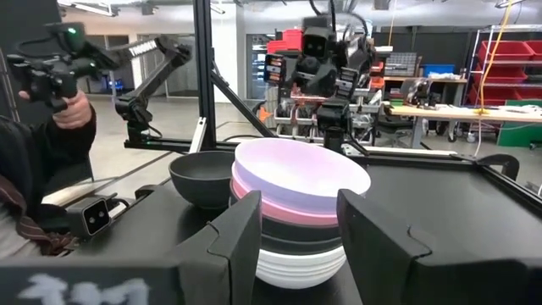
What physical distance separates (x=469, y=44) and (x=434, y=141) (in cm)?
160.4

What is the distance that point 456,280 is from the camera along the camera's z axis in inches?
1.81

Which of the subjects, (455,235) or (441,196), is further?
(441,196)

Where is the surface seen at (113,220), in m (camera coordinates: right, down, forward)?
(-0.255, 0.106, 0.436)

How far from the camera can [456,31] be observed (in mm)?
3970

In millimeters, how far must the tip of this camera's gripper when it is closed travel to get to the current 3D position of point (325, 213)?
150

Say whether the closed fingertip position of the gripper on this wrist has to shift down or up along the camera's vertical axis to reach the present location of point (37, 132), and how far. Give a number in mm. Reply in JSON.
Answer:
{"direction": "up", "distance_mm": 72}

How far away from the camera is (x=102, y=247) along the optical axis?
0.38 m

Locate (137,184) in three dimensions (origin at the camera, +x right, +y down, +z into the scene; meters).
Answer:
(-1.310, 0.287, 2.657)

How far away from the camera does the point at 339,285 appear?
12.44 inches

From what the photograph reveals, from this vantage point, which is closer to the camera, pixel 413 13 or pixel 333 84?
pixel 333 84

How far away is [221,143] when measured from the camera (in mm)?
831

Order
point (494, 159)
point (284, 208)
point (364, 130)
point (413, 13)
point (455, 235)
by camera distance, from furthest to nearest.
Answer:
point (413, 13)
point (364, 130)
point (494, 159)
point (455, 235)
point (284, 208)

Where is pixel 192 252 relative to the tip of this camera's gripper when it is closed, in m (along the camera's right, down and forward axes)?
(-0.028, 0.003, -0.050)

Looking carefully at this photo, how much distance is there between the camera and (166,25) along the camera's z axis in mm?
4778

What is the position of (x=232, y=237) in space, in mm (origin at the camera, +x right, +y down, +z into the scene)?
(-10, 20, 66)

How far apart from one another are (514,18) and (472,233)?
16.420 feet

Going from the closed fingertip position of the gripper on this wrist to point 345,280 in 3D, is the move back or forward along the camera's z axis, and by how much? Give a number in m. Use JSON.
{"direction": "forward", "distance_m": 0.214}

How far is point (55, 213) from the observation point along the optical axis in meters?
0.75

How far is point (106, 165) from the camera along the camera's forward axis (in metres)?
3.05

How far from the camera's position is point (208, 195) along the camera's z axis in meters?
0.44

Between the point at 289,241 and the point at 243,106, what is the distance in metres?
0.54

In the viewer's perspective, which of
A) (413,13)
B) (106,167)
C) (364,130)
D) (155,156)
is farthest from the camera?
(413,13)

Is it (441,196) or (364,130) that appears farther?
(364,130)

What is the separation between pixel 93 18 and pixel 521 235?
620.2 centimetres

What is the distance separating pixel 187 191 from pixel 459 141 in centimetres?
421.1

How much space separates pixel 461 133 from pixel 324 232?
4.41 m
